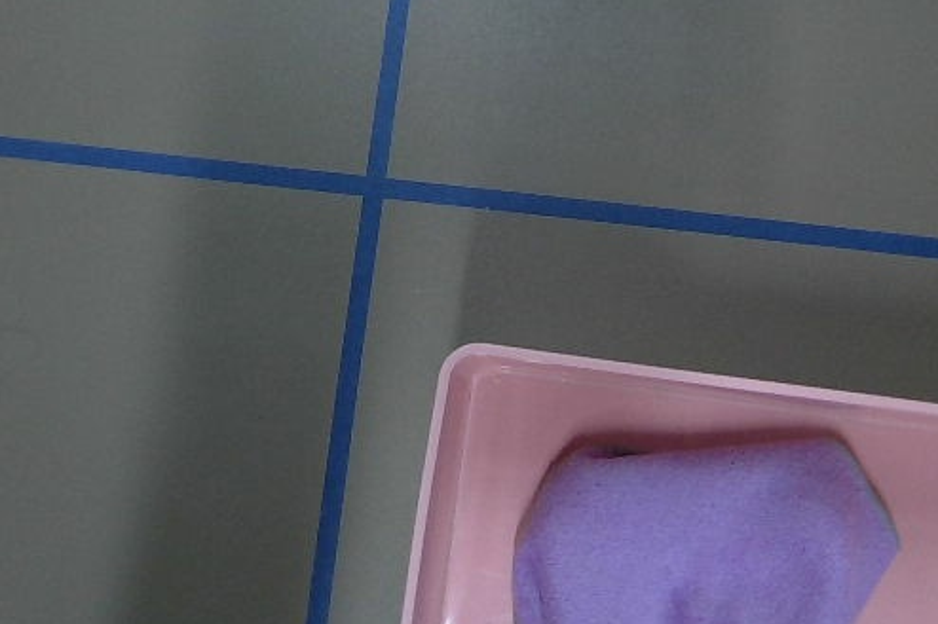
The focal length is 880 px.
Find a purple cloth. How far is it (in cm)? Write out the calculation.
Pixel: (688, 579)
Opposite edges: (515, 572), (883, 572)
Size in pixels = 883 - 515 = 368 px
Real size ≈ 16.3 cm
Distance from the camera = focal length × real size / size in pixels = 880 × 16.3 / 368 = 39.0 cm
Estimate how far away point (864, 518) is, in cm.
38.9
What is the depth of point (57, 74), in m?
0.444
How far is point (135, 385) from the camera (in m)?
0.426
